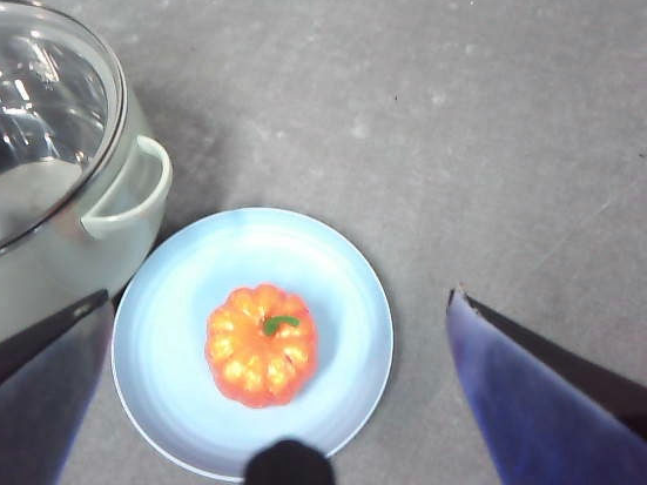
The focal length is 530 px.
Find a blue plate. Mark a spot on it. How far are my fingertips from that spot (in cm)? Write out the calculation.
Where the fingertips would meet: at (280, 303), depth ≈ 13.4 cm
Blue plate: at (228, 250), depth ≈ 43.2 cm
Forward = object depth − fingertip depth = 43.2 − 13.4 = 29.8 cm
Right of the fingertips ≈ -4.3 cm
Down from the fingertips ≈ 1.4 cm
Distance = √(forward² + right² + down²) = √(29.8² + (-4.3)² + 1.4²) = 30.1 cm
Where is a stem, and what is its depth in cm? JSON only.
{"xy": [273, 323], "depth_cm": 33.5}
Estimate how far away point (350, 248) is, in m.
0.410
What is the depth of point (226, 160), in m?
0.487
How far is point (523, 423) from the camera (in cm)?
9.9
